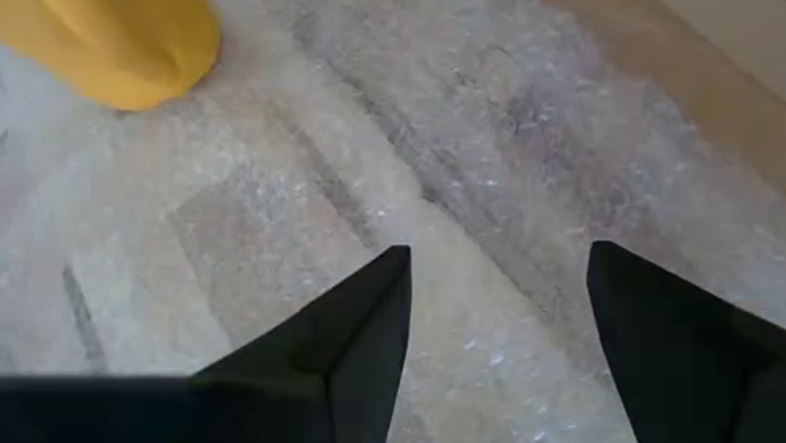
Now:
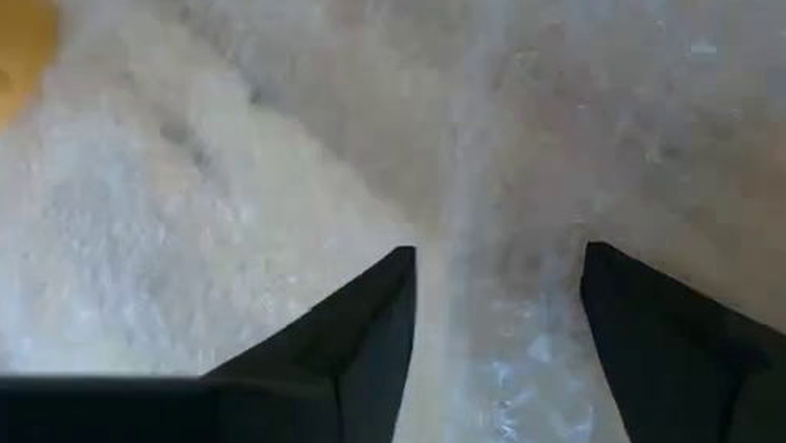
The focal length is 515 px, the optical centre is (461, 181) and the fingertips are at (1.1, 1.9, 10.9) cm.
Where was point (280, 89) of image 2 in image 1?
[451, 195]
